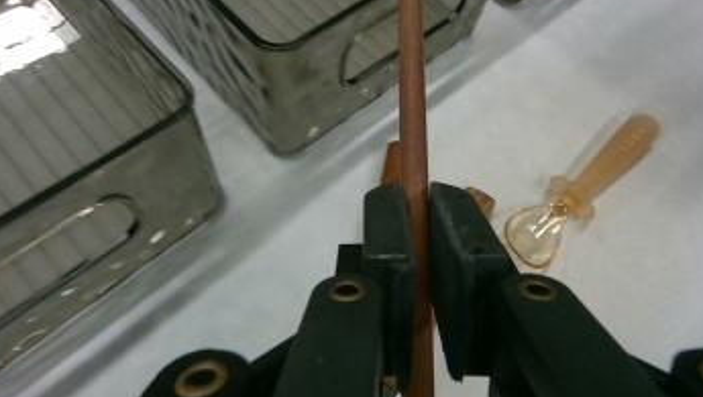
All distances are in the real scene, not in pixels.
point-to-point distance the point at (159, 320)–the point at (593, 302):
191 millimetres
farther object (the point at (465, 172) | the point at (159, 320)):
The point at (465, 172)
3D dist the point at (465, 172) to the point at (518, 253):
48 millimetres
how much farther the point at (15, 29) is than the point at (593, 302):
36 millimetres
